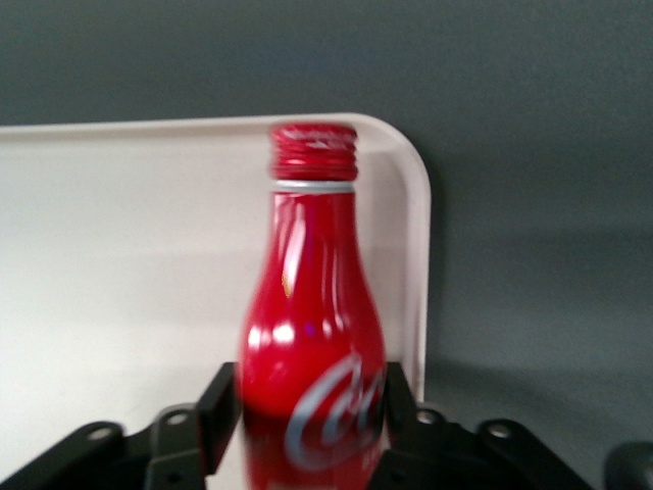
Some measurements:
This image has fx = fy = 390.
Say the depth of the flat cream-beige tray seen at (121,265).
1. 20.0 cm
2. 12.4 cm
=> 1
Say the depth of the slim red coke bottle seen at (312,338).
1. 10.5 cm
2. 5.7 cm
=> 1
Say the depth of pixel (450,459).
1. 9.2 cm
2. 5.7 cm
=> 1
